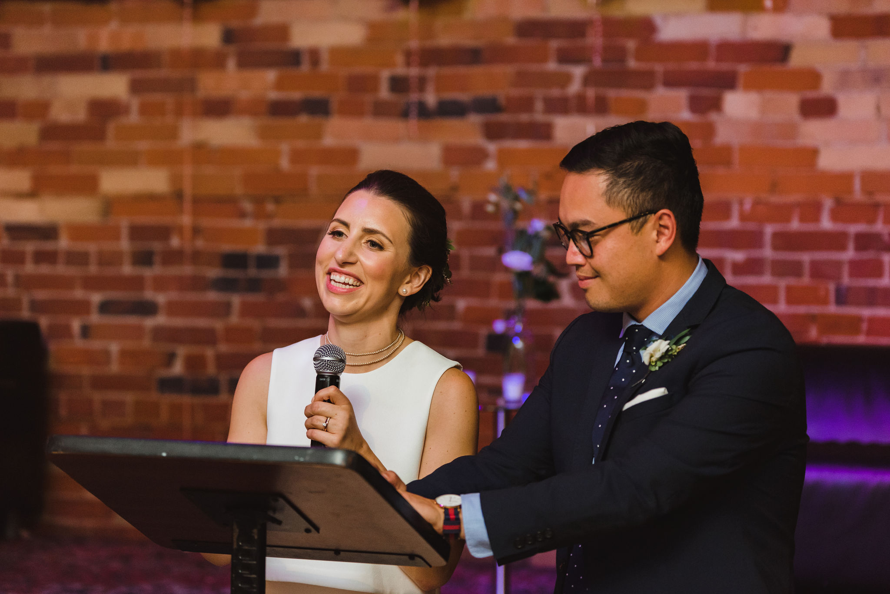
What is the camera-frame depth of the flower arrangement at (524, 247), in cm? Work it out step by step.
Edges: (505, 178), (540, 300)
Real size parallel to the image plane ≈ 34.5 cm
Size in pixels = √((540 − 505)² + (300 − 178)²) = 127 px
Focal length ≈ 3050 px
Depth = focal length × real size ÷ size in pixels = 3050 × 34.5 ÷ 127 = 828.5 cm
